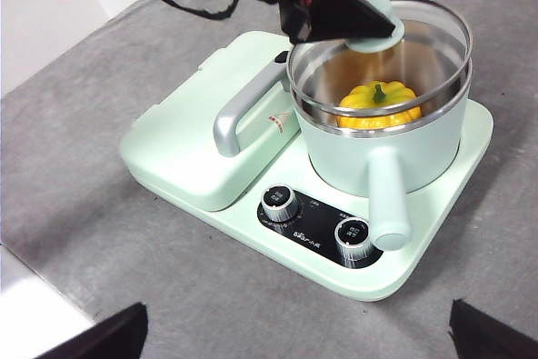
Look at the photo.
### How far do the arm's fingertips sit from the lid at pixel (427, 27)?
roughly 34.1 cm

